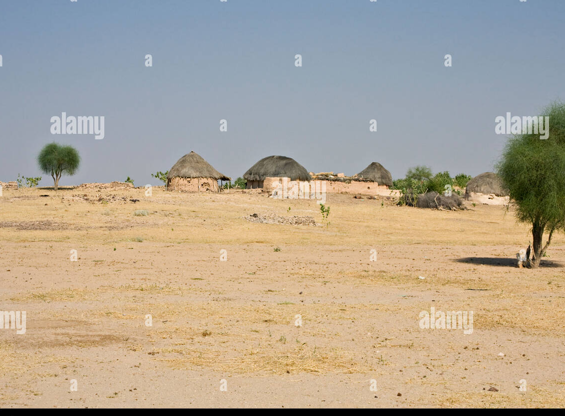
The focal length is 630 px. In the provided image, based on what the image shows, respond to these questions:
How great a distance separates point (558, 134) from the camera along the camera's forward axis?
20312mm

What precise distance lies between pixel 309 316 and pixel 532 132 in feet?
39.3

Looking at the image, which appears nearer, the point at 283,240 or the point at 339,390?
the point at 339,390

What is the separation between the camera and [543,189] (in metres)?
19.9

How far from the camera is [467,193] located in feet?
208

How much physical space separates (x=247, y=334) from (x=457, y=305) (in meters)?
5.45

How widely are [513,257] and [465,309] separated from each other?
12.2 meters

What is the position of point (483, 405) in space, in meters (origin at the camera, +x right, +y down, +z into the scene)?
(2.33, 2.29, 7.22)

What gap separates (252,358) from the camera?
9532 mm

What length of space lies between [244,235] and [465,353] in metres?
21.0

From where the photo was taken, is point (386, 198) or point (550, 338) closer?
point (550, 338)

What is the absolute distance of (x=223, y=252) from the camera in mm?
23644

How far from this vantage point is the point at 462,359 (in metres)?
9.60

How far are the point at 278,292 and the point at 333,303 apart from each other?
1965 mm

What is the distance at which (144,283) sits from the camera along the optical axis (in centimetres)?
1671

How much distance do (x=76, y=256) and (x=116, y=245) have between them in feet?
11.0

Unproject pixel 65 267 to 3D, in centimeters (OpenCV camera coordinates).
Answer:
(-666, 182, 1946)

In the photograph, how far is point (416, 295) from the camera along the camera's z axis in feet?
51.1

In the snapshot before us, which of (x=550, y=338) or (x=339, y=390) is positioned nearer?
(x=339, y=390)

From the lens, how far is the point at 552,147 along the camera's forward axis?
20.0 m

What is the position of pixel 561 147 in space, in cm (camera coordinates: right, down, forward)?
(899, -196, 2010)
